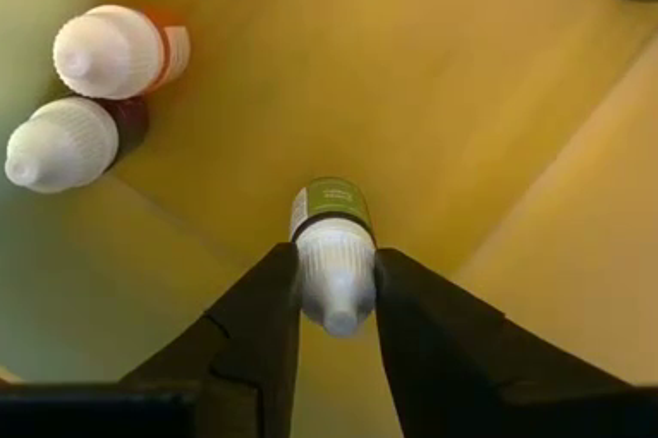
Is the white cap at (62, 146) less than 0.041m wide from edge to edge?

yes

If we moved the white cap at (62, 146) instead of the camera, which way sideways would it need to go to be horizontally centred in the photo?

right

